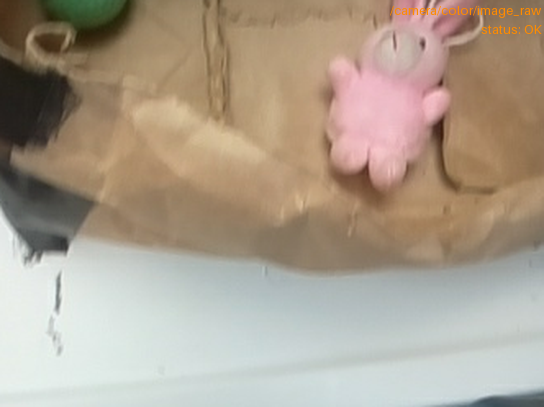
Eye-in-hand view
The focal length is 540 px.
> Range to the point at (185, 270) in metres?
0.246
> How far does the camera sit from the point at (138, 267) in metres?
0.245
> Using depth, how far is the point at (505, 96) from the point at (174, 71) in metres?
0.149
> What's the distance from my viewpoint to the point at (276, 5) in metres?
0.259
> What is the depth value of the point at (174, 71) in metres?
0.248
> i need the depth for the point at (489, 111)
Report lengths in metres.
0.249
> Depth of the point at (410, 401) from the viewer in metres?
0.240
